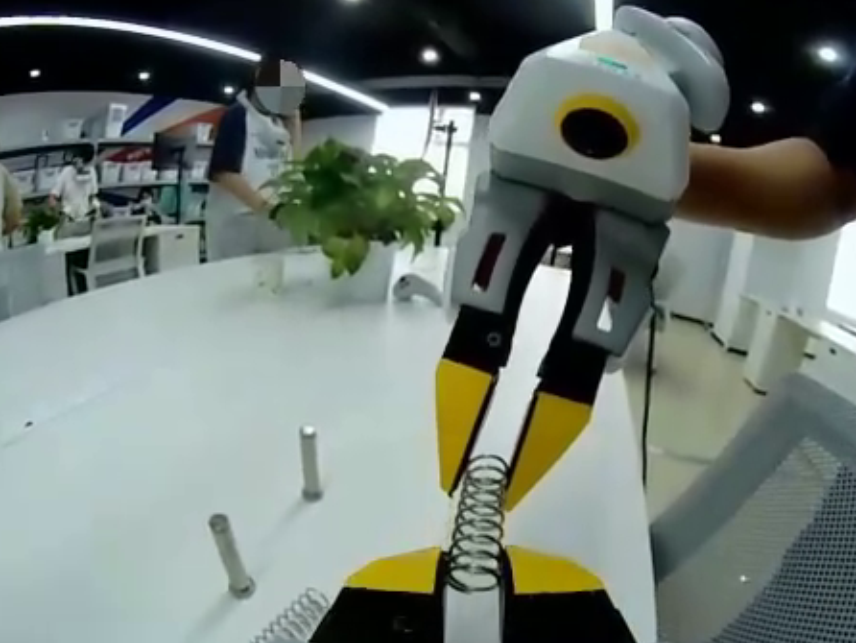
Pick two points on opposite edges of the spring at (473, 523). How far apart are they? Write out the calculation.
Real size ~ 1.5 cm
Opposite edges: (456, 522), (504, 526)
Size in pixels = sqrt((504 - 456)**2 + (526 - 522)**2) = 48 px
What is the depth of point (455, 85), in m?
4.388
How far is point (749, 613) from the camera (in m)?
0.177
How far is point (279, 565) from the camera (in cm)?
20.0
